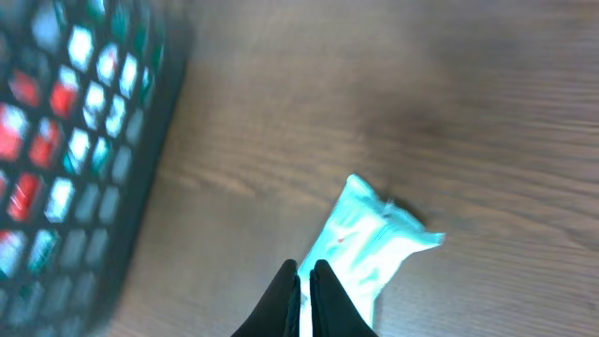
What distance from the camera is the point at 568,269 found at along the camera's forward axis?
0.206 meters

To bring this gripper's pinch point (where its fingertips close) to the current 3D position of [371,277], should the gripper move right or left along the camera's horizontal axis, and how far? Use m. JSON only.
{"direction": "right", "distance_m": 0.054}

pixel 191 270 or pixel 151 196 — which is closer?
pixel 191 270

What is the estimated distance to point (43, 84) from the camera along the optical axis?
19.2cm

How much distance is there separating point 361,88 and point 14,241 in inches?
10.96

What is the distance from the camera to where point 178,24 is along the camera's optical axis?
1.178 feet

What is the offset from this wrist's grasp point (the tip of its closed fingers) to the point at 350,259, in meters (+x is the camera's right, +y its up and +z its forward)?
(0.039, -0.037, 0.141)

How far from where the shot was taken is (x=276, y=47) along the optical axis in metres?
0.313

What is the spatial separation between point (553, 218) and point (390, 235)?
0.115 metres

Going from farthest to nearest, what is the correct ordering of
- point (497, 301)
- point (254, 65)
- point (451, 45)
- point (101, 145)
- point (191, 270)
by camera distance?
1. point (254, 65)
2. point (191, 270)
3. point (451, 45)
4. point (101, 145)
5. point (497, 301)

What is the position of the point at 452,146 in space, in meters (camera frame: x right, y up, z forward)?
(0.122, 0.018, 0.244)

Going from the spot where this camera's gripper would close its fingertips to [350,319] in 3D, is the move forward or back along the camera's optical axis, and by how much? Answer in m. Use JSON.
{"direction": "back", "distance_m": 0.036}

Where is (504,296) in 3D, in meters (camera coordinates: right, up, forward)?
(0.144, -0.090, 0.213)

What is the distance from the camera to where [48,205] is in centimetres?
20.6

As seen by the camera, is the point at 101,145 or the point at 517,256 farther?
the point at 101,145

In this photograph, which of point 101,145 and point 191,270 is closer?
point 101,145

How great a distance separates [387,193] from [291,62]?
0.160m

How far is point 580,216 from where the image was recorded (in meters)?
0.211

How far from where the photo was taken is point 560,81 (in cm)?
23.2

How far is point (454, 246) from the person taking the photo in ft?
0.751

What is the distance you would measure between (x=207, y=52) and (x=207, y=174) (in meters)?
0.140

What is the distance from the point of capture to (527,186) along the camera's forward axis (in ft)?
0.733

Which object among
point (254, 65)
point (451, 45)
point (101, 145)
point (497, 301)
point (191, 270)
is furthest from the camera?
point (254, 65)

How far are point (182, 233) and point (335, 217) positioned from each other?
0.153 metres

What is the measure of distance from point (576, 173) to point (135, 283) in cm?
38.9

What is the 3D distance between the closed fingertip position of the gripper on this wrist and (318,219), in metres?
0.169

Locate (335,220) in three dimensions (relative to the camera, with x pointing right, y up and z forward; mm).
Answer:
(28, -42, 251)
